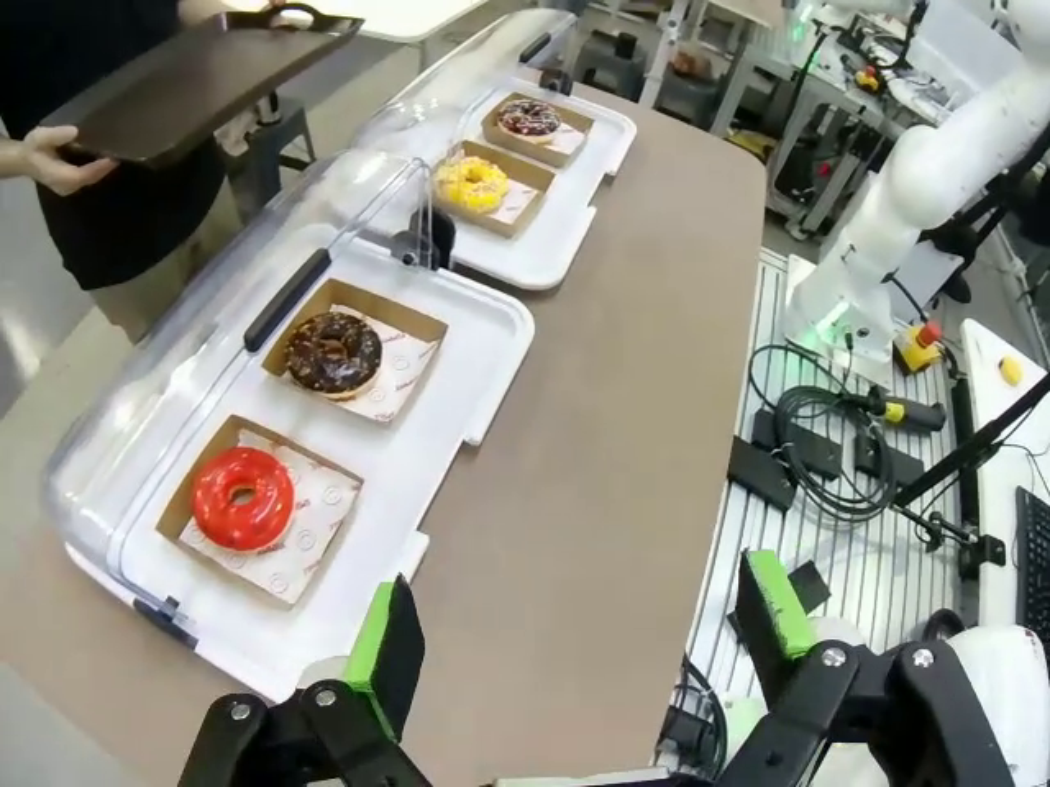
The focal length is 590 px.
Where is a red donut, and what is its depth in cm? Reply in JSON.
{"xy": [243, 497], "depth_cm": 46.1}
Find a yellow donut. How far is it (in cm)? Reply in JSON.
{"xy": [471, 184], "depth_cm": 71.2}
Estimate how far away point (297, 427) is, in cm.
52.9
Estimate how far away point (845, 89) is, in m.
1.625
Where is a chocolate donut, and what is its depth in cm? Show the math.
Pixel: (337, 354)
Edge pixels: (284, 353), (381, 353)
Span in the image = 381 − 284 = 97 px
Actual span ≈ 9.5 cm
Depth = focal length × actual span / span in the image = 590 × 9.5 / 97 = 57.8 cm
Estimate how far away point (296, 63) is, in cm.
55.0
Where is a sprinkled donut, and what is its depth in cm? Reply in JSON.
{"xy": [529, 115], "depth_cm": 81.9}
